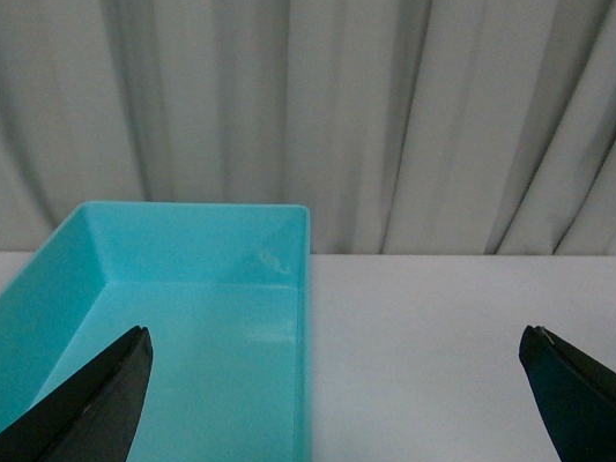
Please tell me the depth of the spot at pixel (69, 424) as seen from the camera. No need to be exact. Approximately 3 inches.
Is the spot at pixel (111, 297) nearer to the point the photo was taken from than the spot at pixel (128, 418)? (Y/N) N.
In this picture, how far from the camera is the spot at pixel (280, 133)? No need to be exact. Approximately 19 inches.
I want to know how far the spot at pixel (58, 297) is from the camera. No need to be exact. Approximately 16 inches.
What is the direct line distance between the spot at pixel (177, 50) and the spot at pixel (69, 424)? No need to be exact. Approximately 17 inches.
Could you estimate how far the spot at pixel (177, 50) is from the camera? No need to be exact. Approximately 17 inches.
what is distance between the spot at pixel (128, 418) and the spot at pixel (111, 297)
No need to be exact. Approximately 17 inches.
